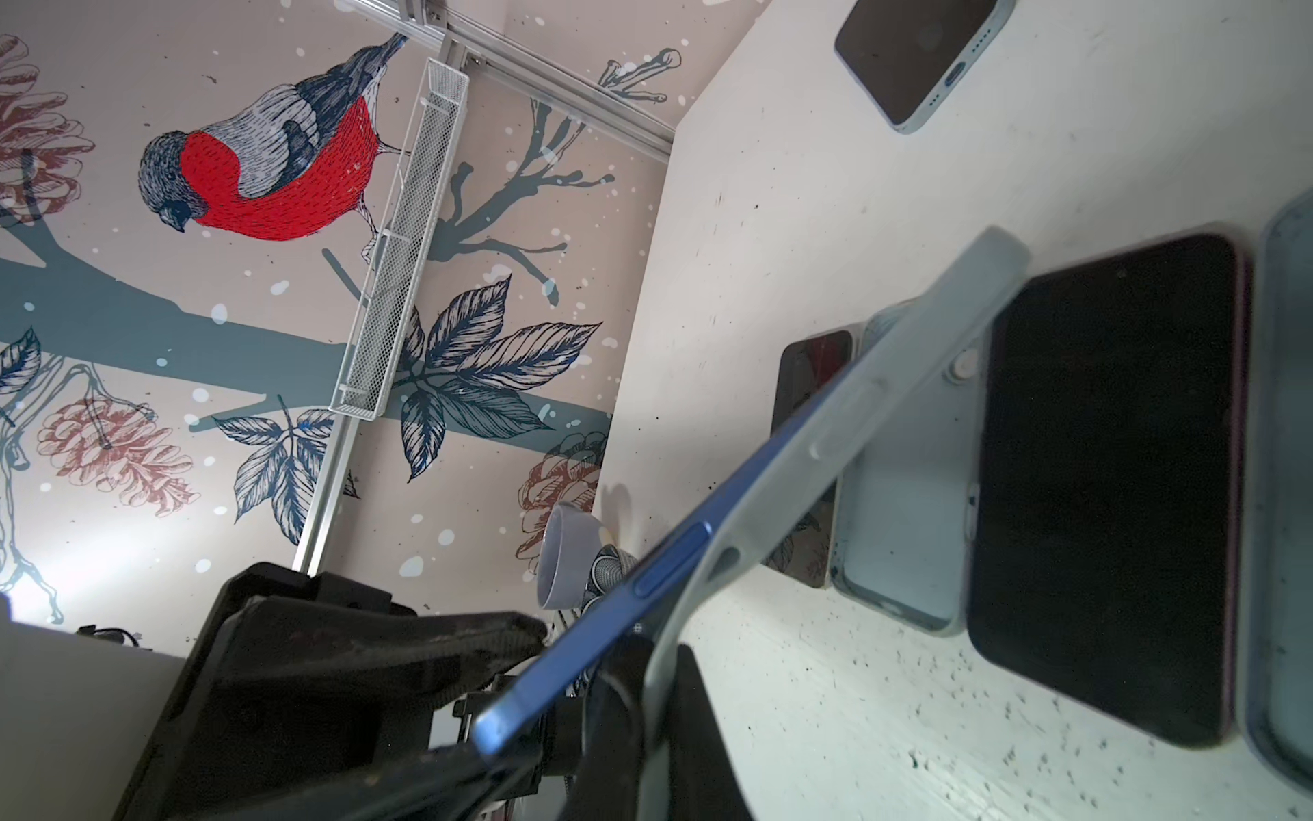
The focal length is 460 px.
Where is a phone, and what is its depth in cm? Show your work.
Pixel: (1101, 608)
Opposite edges: (1096, 708), (1117, 254)
Span in pixels = sqrt((1117 - 1096)**2 + (708 - 254)**2) = 454 px
True span ~ 14.7 cm
Distance = focal length * true span / span in pixels = 460 * 14.7 / 454 = 14.9 cm
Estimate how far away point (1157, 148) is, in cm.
17.2
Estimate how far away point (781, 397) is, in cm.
33.0
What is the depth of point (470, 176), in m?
0.722
